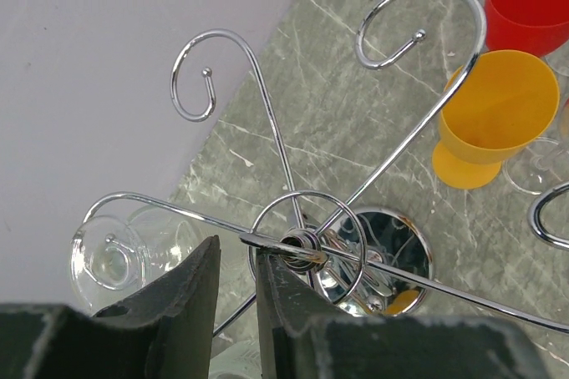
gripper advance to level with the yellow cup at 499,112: 214 mm
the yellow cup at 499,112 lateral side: right
